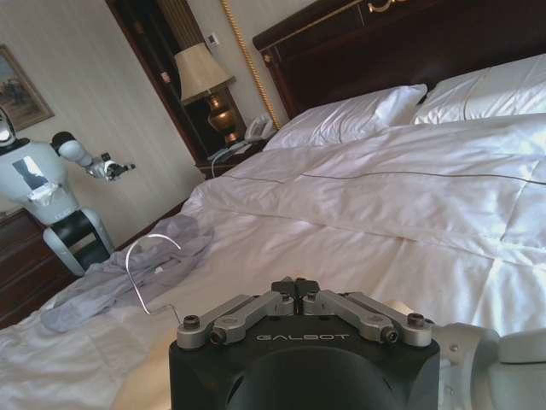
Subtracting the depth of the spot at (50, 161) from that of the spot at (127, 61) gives 1.71 m.
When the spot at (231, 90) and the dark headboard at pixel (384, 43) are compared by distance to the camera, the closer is the dark headboard at pixel (384, 43).
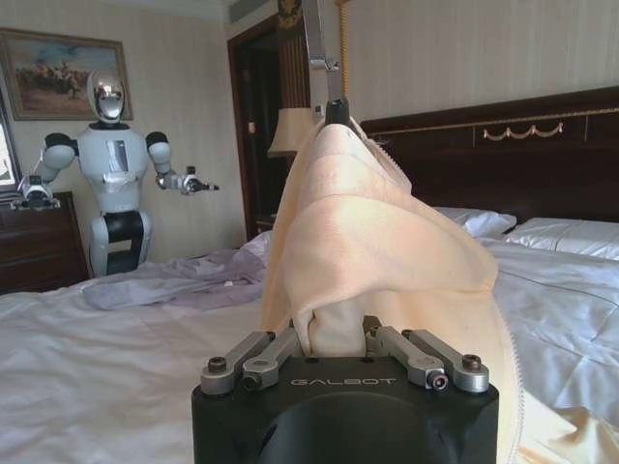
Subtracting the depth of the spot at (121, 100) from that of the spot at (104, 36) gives 1.32 m.
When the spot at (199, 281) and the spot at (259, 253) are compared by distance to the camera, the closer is the spot at (199, 281).
